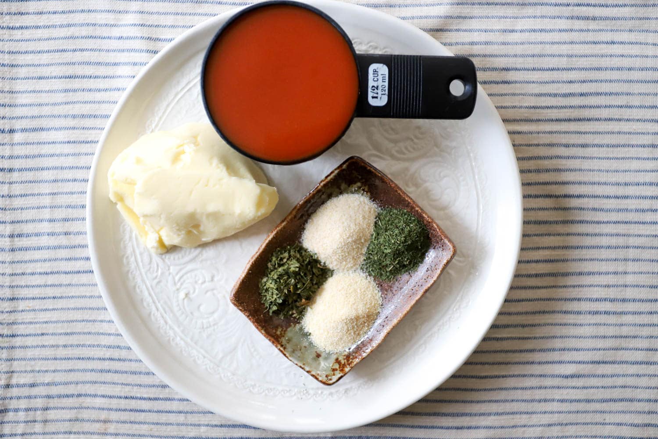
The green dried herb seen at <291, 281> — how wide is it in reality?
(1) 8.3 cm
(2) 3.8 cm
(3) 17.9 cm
2
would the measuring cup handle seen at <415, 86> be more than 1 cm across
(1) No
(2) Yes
2
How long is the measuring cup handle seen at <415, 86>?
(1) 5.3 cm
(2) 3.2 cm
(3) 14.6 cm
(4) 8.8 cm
1
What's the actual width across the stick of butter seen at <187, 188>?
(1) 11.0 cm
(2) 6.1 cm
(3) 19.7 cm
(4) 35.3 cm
2
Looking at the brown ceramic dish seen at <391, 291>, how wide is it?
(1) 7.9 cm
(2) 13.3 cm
1
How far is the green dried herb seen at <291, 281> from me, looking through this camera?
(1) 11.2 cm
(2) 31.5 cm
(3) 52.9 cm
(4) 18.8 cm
2
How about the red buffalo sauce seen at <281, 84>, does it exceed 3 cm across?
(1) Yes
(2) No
1
